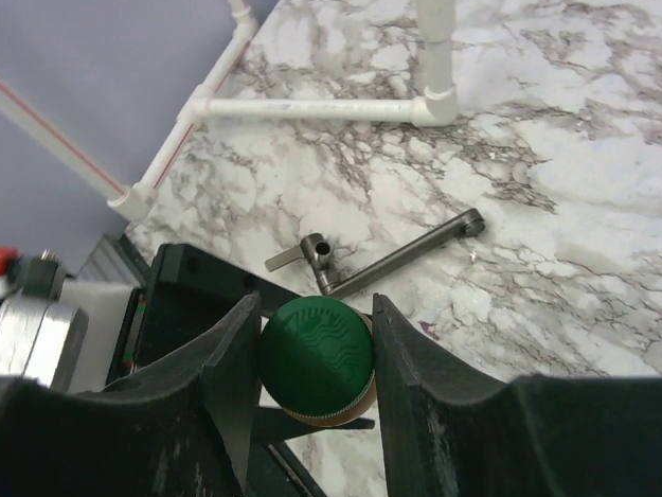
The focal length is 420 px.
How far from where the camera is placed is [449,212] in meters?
0.454

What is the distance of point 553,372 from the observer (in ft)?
1.212

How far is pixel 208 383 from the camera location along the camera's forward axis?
84mm

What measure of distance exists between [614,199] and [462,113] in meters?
0.185

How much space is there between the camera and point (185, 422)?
73 millimetres

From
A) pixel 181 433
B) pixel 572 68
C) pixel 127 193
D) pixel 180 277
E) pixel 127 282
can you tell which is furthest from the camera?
pixel 127 282

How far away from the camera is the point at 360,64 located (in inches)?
22.31

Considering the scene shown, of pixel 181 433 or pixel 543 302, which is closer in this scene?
pixel 181 433

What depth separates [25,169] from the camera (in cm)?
59.4

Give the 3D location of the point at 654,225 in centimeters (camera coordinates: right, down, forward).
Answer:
(28.7, -2.1, 36.0)

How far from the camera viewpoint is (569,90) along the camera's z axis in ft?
1.393

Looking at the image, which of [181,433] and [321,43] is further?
[321,43]

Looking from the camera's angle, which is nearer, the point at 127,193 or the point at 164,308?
the point at 164,308

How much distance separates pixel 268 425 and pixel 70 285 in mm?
112

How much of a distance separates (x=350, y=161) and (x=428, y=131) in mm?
105

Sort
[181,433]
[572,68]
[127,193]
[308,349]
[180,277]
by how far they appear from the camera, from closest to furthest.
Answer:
[181,433]
[308,349]
[180,277]
[572,68]
[127,193]

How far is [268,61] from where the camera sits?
0.658 m

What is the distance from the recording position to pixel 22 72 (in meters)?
0.538

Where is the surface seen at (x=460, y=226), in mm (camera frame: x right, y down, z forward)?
(132, -23, 422)

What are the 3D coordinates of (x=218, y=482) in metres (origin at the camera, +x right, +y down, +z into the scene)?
(-0.025, 0.052, 0.091)

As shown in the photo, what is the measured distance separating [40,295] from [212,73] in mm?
572

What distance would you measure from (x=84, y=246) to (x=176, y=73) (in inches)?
13.10

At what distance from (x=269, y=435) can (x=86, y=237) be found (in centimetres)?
64.1
